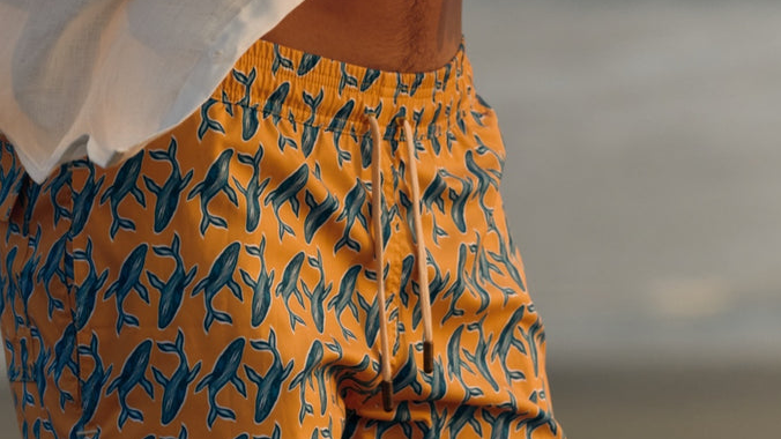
Q: What's the distance from my viewpoint to the drawstring cord at (x=381, y=259)?
A: 1.86 m, roughly.
Q: From the camera, how far is the elastic waistband?
A: I'd estimate 1.86 m.
Q: What is the distance between the camera and the surface at (x=354, y=50)?
A: Roughly 1.88 m from the viewpoint.
Q: Depth of the surface at (x=463, y=306) from the viewer?
A: The camera is 1.92 m from the surface at (x=463, y=306).
Q: Distance from camera to the surface at (x=469, y=259): does it exceed 3 m? Return a boolean.
A: false
Q: depth from camera for the surface at (x=224, y=274)
A: It's 1.78 m away.
Q: Give me the direct distance from the drawstring cord at (x=381, y=259) to the elastic waistband at (x=346, y=91).
A: Around 0.11 m.
